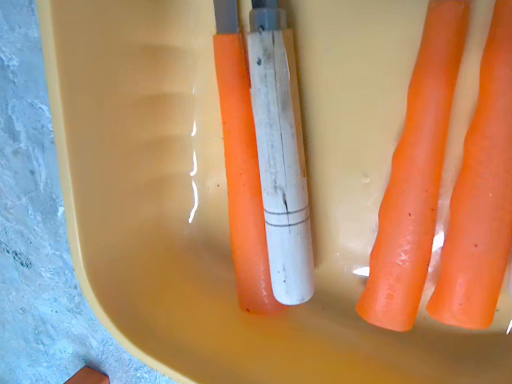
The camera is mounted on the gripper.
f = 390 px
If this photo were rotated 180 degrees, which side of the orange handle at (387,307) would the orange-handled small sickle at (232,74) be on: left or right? Right.
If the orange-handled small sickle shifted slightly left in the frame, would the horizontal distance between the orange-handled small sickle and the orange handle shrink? No.
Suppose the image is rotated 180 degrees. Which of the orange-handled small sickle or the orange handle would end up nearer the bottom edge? The orange-handled small sickle.
